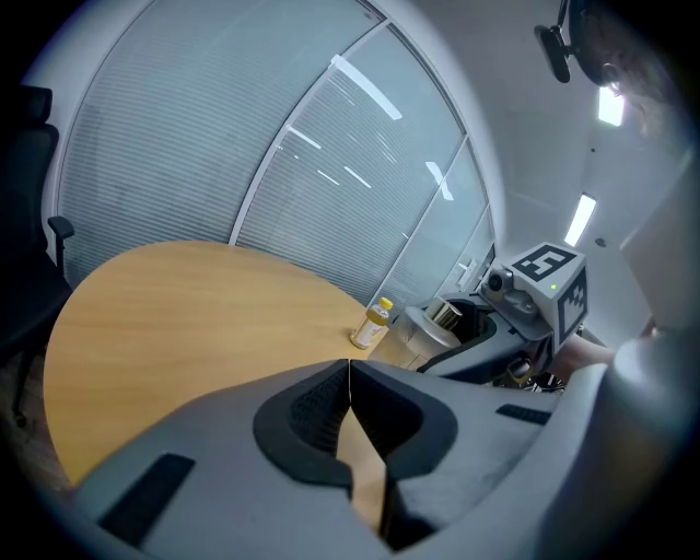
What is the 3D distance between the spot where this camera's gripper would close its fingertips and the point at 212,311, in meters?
0.373

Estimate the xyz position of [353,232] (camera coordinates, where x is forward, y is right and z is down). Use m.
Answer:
(1.003, 0.024, -0.301)

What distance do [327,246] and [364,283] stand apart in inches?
18.20

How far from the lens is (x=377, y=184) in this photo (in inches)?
35.77

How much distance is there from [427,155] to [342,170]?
27.13 inches

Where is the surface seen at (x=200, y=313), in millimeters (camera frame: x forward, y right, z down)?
(279, -320, 70)

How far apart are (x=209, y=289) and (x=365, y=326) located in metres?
0.444

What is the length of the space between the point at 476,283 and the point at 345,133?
12.484 feet

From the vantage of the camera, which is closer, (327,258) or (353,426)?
(353,426)

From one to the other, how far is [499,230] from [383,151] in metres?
2.821

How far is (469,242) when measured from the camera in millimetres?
1880

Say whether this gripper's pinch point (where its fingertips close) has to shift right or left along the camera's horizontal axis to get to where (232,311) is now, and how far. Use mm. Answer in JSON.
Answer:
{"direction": "left", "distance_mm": 289}

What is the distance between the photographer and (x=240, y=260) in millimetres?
577

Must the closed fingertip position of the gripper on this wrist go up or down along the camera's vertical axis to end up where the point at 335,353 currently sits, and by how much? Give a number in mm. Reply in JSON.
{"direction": "down", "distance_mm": 139}

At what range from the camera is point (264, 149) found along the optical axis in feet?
1.821

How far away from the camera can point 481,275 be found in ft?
10.051

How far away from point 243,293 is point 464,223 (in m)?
2.097

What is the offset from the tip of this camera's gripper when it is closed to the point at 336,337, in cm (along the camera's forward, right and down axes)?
(37.2, -4.9, 11.8)

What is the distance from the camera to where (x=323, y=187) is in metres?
0.778

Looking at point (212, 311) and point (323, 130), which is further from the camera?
point (323, 130)

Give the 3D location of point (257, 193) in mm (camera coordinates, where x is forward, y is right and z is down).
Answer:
(644, -421, -400)

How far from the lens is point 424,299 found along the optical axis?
194.1 centimetres

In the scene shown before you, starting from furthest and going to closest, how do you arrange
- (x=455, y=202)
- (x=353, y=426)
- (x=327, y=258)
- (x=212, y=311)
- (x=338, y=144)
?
(x=455, y=202) > (x=327, y=258) > (x=338, y=144) > (x=212, y=311) > (x=353, y=426)

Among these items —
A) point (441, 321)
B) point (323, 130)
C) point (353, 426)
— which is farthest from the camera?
point (323, 130)

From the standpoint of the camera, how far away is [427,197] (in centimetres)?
114.4

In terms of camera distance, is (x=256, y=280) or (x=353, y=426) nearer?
(x=353, y=426)

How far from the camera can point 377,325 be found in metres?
0.464
